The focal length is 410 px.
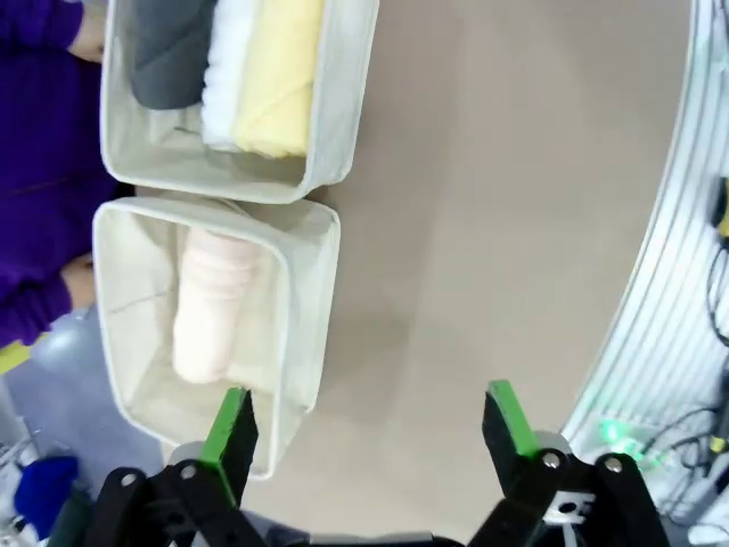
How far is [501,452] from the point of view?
11.4cm

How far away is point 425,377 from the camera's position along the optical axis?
47.5 cm

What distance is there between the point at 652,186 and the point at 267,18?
0.385 m

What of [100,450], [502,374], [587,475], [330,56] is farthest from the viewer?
[100,450]

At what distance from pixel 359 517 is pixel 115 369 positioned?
17.29 inches

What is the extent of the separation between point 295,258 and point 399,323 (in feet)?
0.562

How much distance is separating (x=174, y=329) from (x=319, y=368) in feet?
0.597

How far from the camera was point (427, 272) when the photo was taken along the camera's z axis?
1.407 ft

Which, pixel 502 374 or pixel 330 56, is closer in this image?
pixel 330 56

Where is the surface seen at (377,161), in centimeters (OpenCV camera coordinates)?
(1.4, -11.8, 39.8)

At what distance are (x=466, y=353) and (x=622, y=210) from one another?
232 mm

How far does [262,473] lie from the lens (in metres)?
0.412

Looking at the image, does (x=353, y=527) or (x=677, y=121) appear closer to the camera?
(x=677, y=121)

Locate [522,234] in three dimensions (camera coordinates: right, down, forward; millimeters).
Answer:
(159, -46, 392)

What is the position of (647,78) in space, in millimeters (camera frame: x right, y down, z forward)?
(278, -198, 302)

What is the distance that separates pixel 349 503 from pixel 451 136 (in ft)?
1.794

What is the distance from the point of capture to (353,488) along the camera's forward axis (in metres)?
0.574

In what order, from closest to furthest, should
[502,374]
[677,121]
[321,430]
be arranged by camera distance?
[677,121]
[502,374]
[321,430]

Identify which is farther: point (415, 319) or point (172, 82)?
point (415, 319)

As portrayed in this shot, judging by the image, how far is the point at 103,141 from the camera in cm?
32.5

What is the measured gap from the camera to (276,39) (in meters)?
0.261

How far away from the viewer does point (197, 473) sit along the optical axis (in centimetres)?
9.4

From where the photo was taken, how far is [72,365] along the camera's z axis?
1.816 meters
